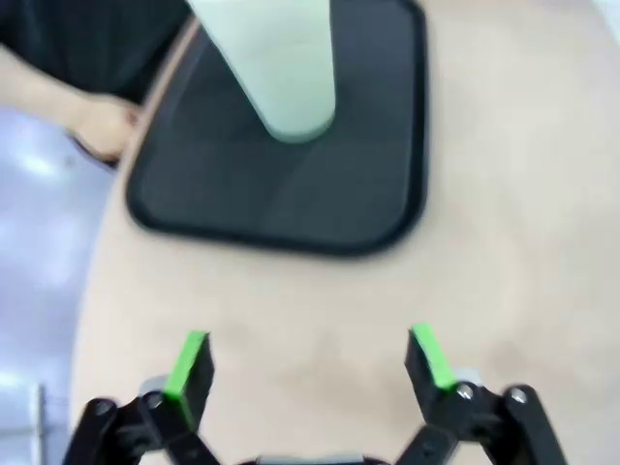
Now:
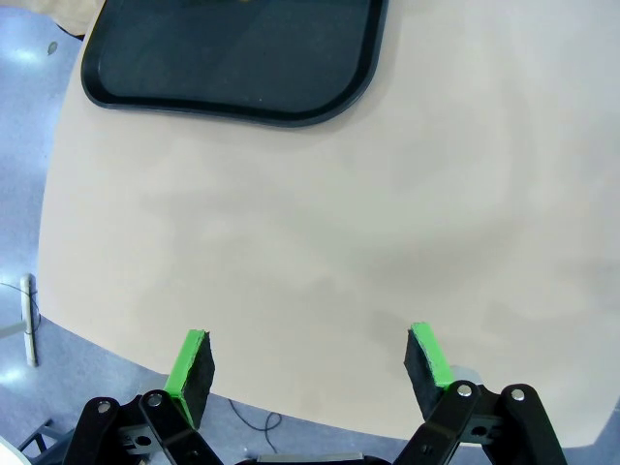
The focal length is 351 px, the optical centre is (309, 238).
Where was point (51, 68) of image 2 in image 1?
[68, 181]
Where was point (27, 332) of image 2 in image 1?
[34, 436]
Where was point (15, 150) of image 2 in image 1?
[30, 257]
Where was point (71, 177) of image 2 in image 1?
[110, 299]
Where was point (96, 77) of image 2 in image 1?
[138, 202]
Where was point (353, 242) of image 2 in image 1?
hidden
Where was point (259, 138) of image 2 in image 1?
[307, 271]
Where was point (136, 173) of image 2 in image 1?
[182, 302]
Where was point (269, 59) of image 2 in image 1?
[313, 194]
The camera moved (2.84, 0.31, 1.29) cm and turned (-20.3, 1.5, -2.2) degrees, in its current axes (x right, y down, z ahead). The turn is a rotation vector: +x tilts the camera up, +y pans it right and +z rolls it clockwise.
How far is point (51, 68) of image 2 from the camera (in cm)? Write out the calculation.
In image 1: (68, 181)
Lens distortion: too large to triangulate
Estimated depth ≈ 120.0 cm
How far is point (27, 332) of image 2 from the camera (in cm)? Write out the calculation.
In image 1: (34, 436)
Lens distortion: too large to triangulate
Estimated depth ≈ 125.3 cm
